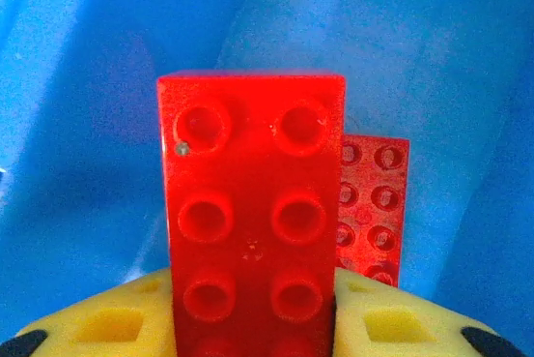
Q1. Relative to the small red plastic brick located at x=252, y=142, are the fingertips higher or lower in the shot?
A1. lower

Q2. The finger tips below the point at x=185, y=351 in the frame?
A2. no

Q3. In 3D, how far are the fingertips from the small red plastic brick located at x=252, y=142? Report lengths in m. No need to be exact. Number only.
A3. 0.04

